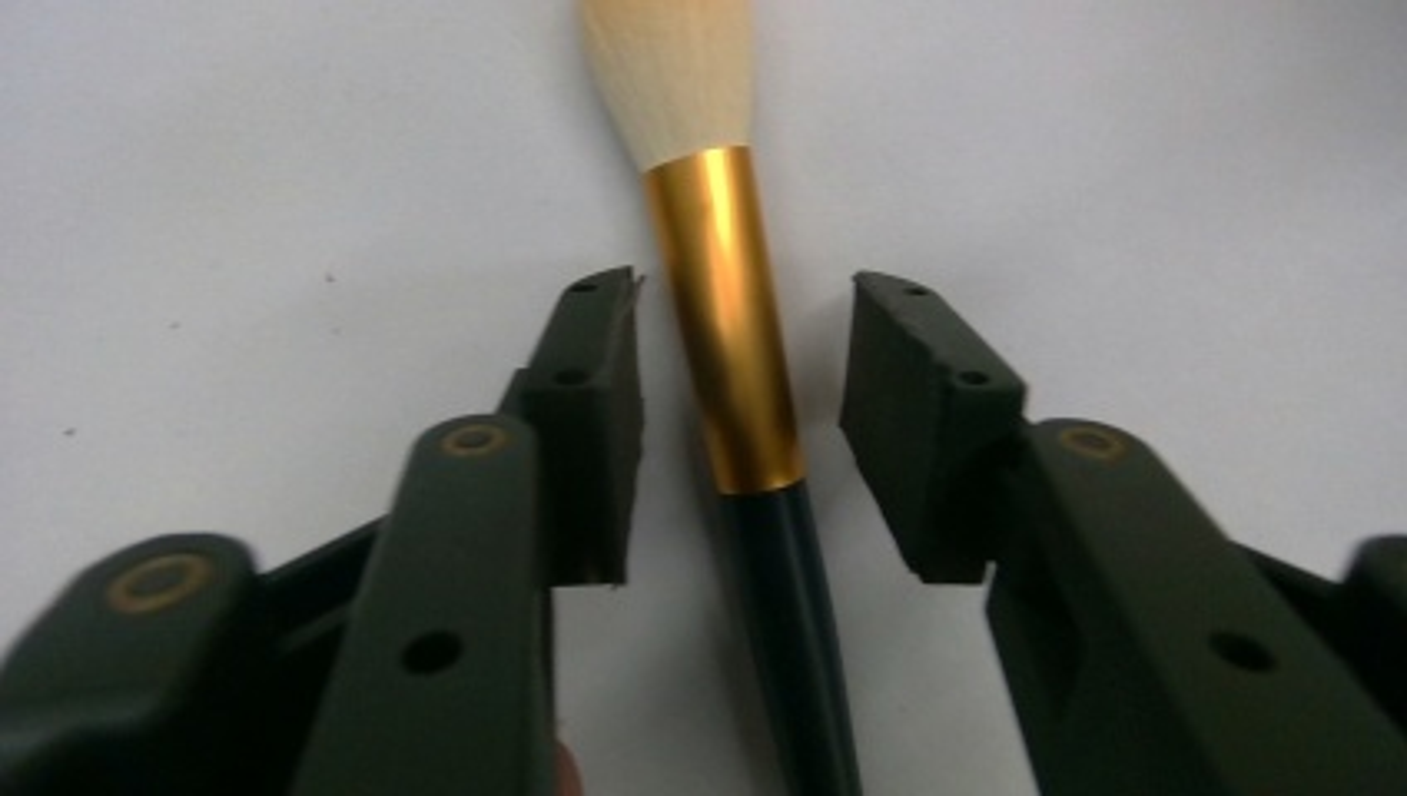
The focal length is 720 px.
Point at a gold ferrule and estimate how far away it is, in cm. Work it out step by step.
Location: (701, 190)
Endpoints: (693, 153), (760, 488)
Size in the image = √((760 - 693)² + (488 - 153)²) = 342 px
Actual size ≈ 4.6 cm
Depth = focal length · actual size / size in the image = 720 · 4.6 / 342 = 9.7 cm
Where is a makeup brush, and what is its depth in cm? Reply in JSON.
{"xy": [665, 44], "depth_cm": 9.5}
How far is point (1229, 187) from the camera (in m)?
0.113
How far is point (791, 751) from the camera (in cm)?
9.6
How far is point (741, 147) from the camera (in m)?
0.098
